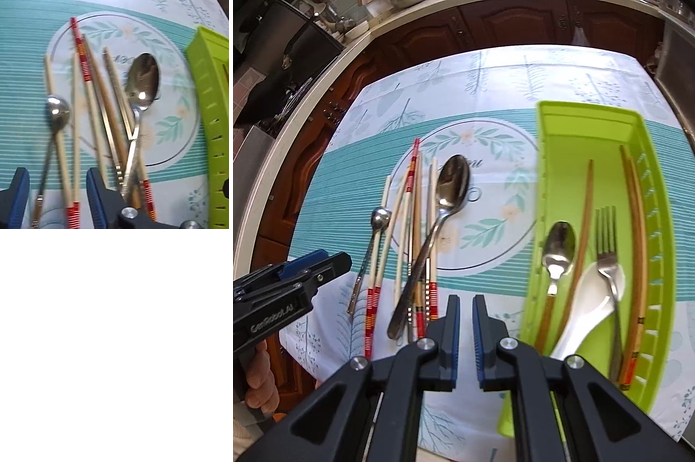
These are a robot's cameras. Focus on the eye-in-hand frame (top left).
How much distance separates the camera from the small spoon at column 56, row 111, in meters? 0.181m
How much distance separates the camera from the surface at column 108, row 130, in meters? 0.204m
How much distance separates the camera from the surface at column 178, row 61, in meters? 0.285m
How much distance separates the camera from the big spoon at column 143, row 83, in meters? 0.221m
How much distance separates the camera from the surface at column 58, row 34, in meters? 0.223m
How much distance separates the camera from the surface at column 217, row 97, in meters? 0.239m
